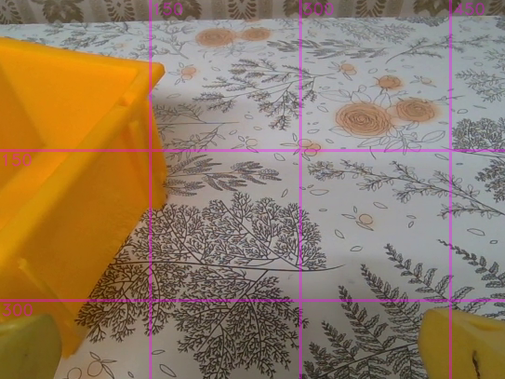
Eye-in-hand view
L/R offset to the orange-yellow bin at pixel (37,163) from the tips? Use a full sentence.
To line the gripper up with the orange-yellow bin at pixel (37,163), it needs to move 0.136 metres to the left.

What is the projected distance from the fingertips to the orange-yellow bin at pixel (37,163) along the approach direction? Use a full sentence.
In the pointing direction, the distance still to close between the jaws and the orange-yellow bin at pixel (37,163) is 0.165 metres.

